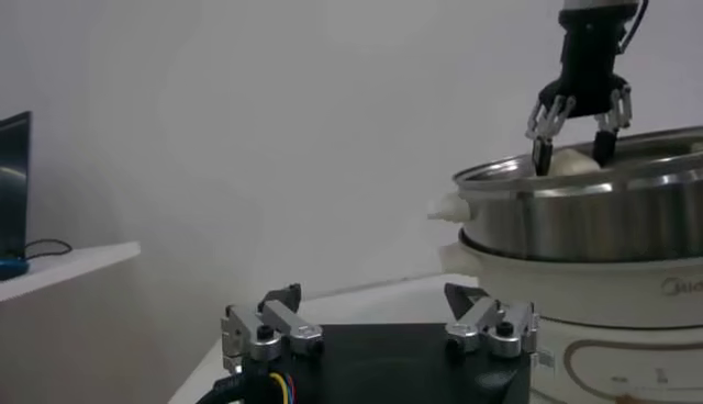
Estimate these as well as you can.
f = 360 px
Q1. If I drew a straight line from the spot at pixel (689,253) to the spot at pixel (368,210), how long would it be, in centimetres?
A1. Estimated: 51.7 centimetres.

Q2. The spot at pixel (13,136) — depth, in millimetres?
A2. Close to 597 millimetres.

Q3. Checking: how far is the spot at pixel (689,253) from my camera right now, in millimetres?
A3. It's 247 millimetres away.

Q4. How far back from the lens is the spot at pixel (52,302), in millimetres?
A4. Maybe 772 millimetres.

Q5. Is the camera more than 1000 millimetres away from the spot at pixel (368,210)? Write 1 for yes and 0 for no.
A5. 0

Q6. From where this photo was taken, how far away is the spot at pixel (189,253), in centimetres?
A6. Estimated at 74.7 centimetres.

